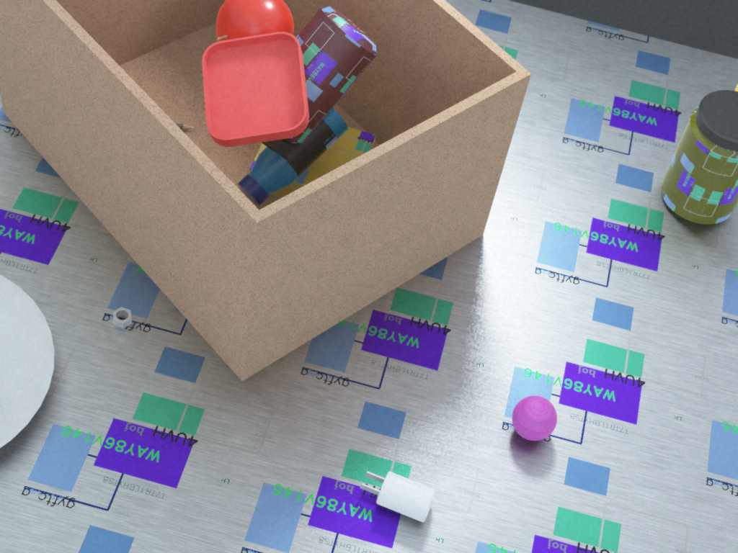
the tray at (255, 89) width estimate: 9 centimetres.
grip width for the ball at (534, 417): 4 centimetres.
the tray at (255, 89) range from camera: 120 centimetres.
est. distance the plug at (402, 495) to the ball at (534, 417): 14 centimetres.
